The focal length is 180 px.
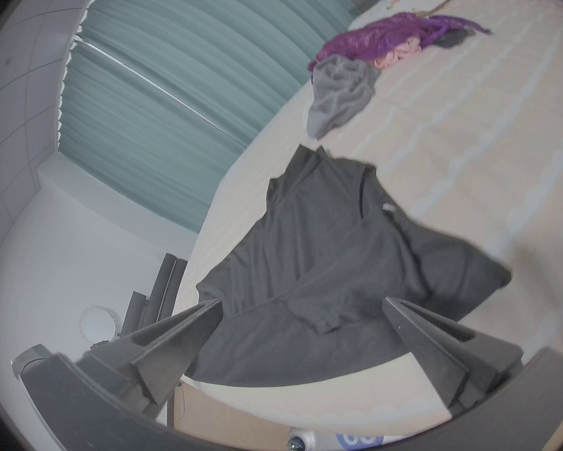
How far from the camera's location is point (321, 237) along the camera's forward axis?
23.7cm

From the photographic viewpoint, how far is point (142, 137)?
152.5 cm

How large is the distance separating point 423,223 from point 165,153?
2.27 m

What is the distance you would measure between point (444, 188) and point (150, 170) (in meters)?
2.54

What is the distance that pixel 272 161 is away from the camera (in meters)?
0.56

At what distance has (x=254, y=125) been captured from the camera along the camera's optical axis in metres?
1.48

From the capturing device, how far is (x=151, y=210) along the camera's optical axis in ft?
7.58

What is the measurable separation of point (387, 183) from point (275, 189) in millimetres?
272

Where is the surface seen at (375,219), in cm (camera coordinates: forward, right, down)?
(16.6, 9.6, -0.5)

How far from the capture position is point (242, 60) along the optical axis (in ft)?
3.48

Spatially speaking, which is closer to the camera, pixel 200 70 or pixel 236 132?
pixel 200 70

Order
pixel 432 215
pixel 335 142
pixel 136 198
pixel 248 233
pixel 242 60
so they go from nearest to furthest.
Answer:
pixel 432 215, pixel 335 142, pixel 248 233, pixel 242 60, pixel 136 198

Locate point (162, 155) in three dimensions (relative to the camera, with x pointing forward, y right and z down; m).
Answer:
(1.712, -1.369, -0.763)

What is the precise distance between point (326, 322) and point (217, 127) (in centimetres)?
182.4

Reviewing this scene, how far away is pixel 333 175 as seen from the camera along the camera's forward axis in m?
0.27

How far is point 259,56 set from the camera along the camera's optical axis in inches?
40.95

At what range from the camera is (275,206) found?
1.273 ft

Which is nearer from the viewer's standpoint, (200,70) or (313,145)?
(313,145)

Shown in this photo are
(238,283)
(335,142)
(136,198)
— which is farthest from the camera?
(136,198)

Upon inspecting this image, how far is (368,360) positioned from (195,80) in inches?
74.55

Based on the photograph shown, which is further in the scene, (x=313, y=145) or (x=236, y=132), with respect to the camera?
(x=236, y=132)

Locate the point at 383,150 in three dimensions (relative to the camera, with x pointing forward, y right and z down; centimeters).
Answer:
(21.1, 14.4, -10.6)

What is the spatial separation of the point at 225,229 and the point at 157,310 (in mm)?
1914
